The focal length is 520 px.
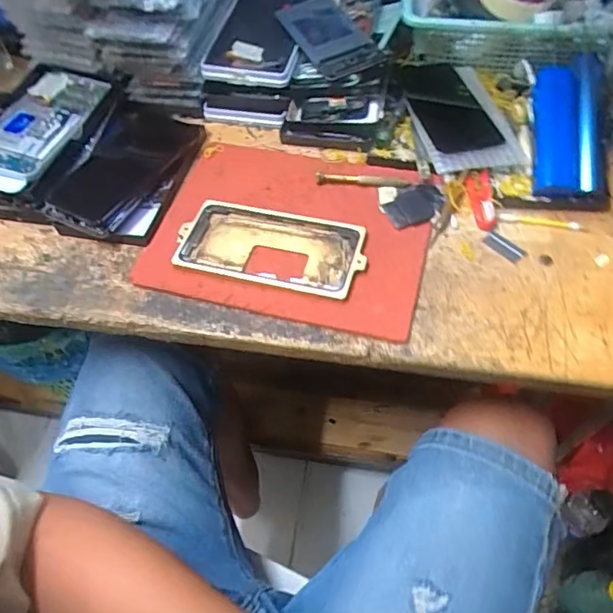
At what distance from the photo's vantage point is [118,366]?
524 millimetres

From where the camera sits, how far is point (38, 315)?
1.469 feet

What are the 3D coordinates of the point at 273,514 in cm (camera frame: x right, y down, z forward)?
(-6.5, 40.9, 101.8)

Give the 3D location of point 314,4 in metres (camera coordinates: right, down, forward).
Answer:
(0.010, -0.366, 0.625)

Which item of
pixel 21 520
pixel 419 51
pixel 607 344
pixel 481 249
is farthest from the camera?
pixel 419 51

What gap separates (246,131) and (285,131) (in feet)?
0.161

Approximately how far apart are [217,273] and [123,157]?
0.274 meters

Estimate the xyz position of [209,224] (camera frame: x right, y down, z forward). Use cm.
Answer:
(-9.1, -7.7, 48.6)

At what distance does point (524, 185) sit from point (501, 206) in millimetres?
40

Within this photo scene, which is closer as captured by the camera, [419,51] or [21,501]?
[21,501]

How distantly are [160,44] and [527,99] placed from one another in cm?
37.9

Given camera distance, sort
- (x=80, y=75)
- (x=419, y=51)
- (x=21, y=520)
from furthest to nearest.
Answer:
(x=419, y=51) > (x=80, y=75) > (x=21, y=520)

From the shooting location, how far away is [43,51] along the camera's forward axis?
535 millimetres

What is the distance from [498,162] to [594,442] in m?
0.443

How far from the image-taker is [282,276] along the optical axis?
454 millimetres

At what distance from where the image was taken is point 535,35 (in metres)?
0.539

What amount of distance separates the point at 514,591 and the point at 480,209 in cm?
32.4

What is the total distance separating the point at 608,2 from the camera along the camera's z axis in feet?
1.898

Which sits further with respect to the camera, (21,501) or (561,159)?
(561,159)

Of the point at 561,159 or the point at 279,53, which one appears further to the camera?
the point at 279,53

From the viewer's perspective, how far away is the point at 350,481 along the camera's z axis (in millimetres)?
1017

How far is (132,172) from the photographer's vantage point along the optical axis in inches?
25.44

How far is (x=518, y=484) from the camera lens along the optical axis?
43.4cm
